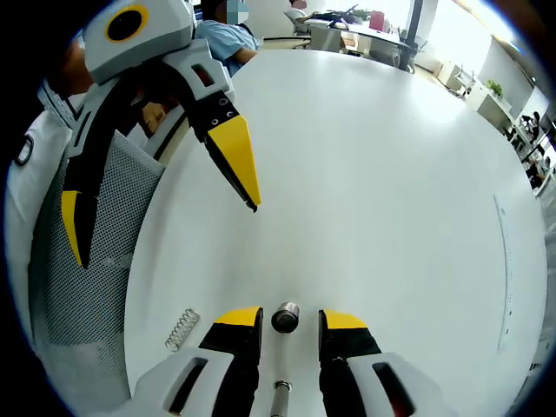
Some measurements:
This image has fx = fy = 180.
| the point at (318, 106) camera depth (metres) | 0.238 |
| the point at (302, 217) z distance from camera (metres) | 0.173 |
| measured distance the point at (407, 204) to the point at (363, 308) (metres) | 0.122 |
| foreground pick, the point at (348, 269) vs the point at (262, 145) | point at (348, 269) |
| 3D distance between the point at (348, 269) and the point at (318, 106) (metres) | 0.234 |
